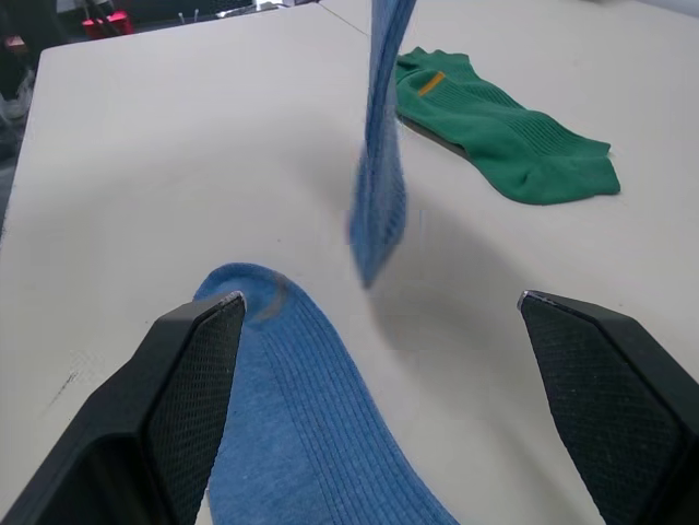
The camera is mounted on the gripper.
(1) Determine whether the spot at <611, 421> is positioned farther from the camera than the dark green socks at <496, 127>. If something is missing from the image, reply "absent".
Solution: No.
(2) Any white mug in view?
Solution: No.
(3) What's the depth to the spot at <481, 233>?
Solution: 26.5 cm.
